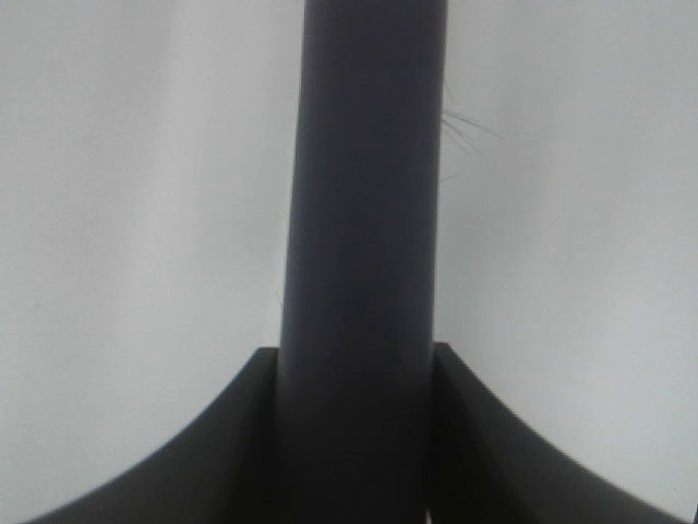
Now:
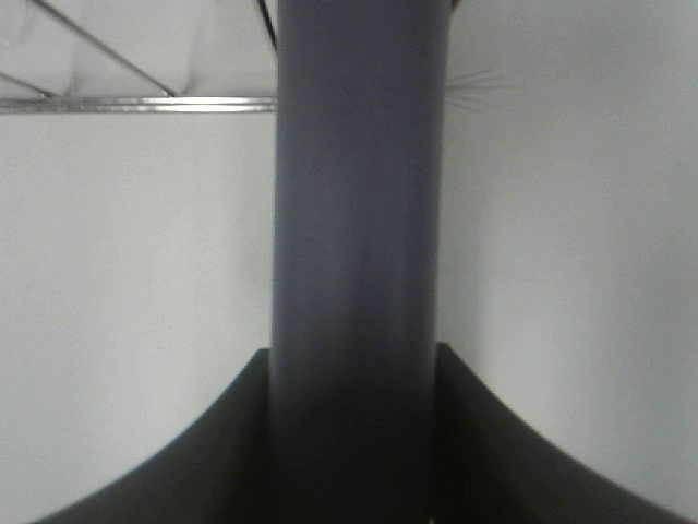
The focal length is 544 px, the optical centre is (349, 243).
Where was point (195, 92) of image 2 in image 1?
out of view
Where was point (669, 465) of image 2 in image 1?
[510, 154]
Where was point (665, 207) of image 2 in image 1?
out of view
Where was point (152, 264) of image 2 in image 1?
out of view
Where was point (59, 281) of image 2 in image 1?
out of view
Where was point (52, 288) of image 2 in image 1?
out of view
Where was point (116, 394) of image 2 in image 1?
[153, 18]
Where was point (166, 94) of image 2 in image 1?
out of view
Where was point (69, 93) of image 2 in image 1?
out of view
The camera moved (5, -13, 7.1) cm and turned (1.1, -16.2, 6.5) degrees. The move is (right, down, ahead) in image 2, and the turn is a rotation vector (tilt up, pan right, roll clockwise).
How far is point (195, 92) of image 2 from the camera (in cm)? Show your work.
Match in image 1: out of view, so can't triangulate
Depth ≈ 16.0 cm
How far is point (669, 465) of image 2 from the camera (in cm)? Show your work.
Match in image 1: (510, 154)
Lens distortion: small
Without the rotation = (510, 154) rotated by (-1.1, 16.2, -6.5) degrees = (684, 124)
Parallax in y = 124 − 465 = -341 px
Pixels from centre = 124 − 243 = -119 px
Depth = (focal length × move down − pixels from centre × move ahead) / parallax = (544 × (-13) − (-119) × 7.1) / (-341) = (-7072 − (-844.9)) / (-341) = -6227.1 / (-341) = 18.3 cm
